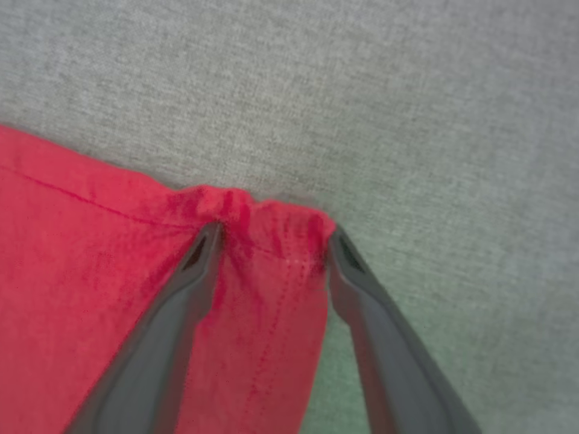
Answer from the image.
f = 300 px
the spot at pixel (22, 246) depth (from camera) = 87 millimeters
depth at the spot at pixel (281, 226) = 94 millimeters
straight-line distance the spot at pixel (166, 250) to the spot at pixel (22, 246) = 46 millimeters
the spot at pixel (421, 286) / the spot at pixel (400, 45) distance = 81 millimeters
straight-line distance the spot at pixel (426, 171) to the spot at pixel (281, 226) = 52 millimeters
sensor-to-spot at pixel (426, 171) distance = 102 millimeters
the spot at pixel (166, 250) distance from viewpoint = 93 millimeters
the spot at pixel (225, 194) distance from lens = 94 millimeters
